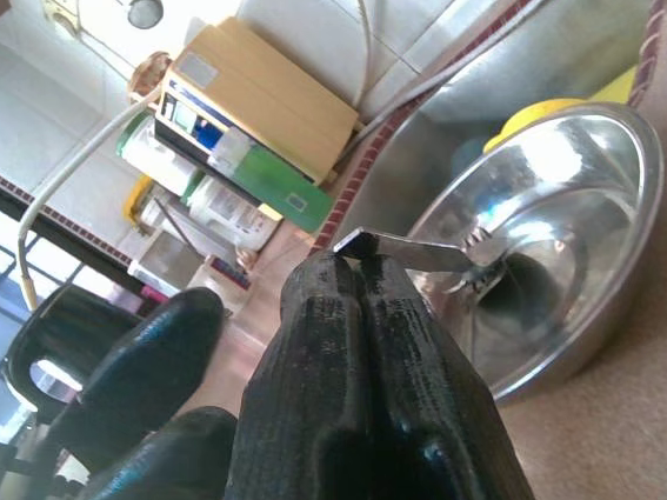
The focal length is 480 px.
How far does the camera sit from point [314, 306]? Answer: The camera is 0.068 meters from point [314, 306].
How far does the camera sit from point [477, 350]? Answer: The camera is 0.197 meters from point [477, 350].
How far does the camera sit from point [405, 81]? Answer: The camera is 0.684 meters from point [405, 81].
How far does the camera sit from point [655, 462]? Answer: The camera is 0.115 meters from point [655, 462].
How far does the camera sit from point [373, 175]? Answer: The camera is 0.624 meters from point [373, 175].
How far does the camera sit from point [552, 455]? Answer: The camera is 0.138 meters from point [552, 455].
